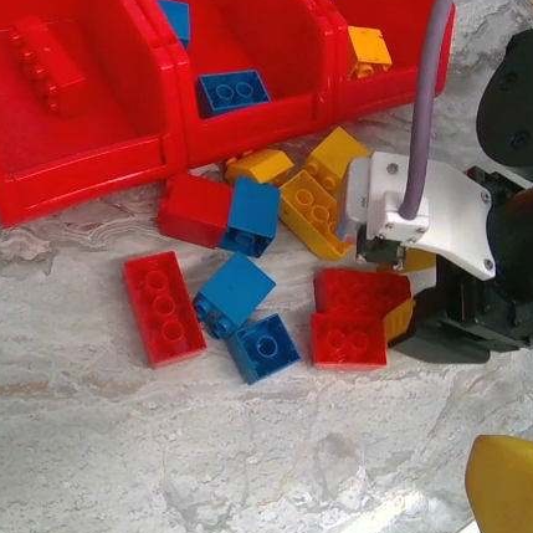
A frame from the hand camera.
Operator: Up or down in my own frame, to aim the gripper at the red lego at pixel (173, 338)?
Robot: Down.
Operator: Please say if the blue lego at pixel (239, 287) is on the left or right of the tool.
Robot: Right.
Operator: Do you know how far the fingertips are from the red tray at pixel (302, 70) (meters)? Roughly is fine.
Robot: 0.33 meters.
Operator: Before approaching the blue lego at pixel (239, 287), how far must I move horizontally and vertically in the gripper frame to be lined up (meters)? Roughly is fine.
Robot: 0.01 meters to the right and 0.06 meters down.
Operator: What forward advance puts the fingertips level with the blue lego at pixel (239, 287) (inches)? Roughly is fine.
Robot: 8 inches.
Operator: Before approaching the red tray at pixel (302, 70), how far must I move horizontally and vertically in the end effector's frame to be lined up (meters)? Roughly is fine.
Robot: 0.06 meters to the right and 0.06 meters up.
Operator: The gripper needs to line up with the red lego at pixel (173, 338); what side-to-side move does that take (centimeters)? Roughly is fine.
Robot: 3 centimeters to the left.
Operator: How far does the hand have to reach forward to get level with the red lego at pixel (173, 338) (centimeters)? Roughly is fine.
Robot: 17 centimeters.
